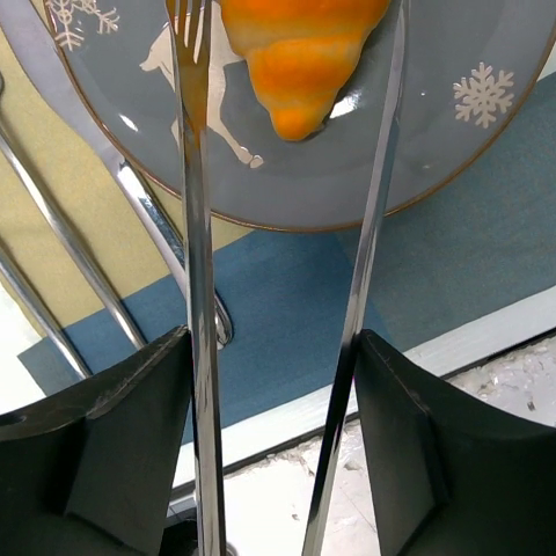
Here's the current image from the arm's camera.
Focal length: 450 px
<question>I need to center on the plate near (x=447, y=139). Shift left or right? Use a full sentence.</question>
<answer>For alignment with the plate near (x=447, y=139), the direction of travel is right.</answer>
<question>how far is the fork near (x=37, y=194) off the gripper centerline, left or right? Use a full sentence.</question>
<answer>To line the gripper up with the fork near (x=37, y=194), it needs to move 12.6 centimeters to the left.</answer>
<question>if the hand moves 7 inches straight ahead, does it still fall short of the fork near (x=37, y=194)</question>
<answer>No</answer>
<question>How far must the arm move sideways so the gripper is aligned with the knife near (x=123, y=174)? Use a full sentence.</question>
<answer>The TCP must translate sideways to align with the knife near (x=123, y=174), by 8.0 centimeters to the left.</answer>
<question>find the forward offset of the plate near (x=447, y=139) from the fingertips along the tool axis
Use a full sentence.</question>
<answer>Along the tool axis, the plate near (x=447, y=139) sits beyond the tool tip by 9.5 centimeters.</answer>
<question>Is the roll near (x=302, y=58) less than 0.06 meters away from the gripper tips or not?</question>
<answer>No</answer>
